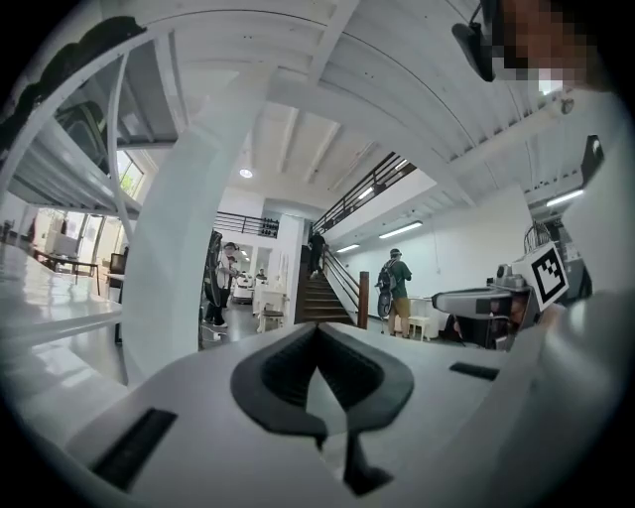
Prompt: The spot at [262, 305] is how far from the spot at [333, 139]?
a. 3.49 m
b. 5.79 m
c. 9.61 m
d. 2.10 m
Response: b.

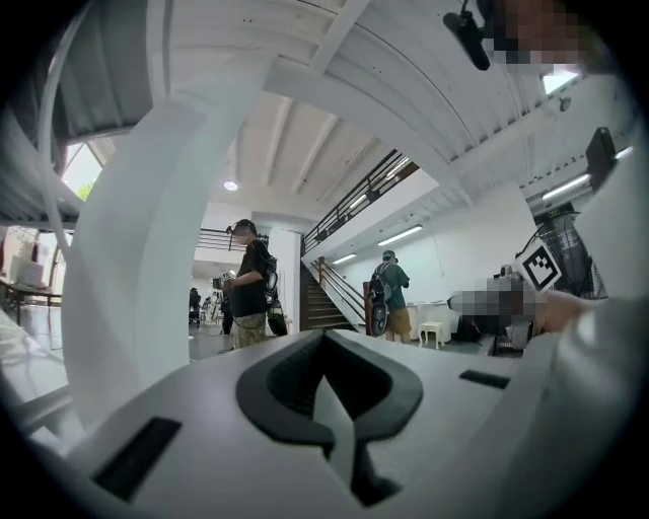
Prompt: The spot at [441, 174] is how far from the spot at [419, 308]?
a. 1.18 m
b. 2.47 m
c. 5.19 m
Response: b.

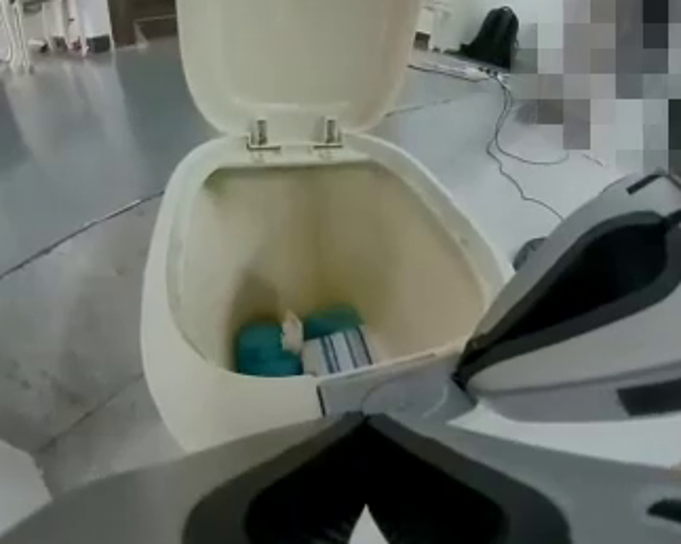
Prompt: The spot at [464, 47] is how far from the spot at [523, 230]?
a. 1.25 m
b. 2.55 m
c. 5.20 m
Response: b.

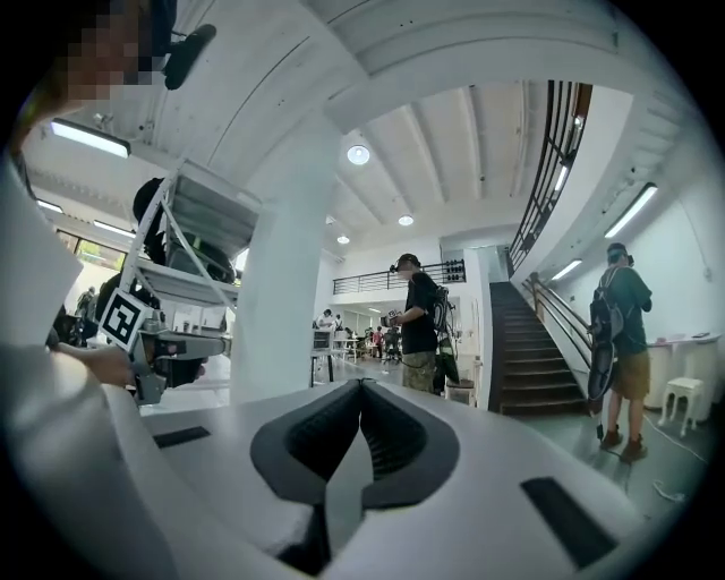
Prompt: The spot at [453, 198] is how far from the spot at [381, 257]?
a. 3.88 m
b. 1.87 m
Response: a.

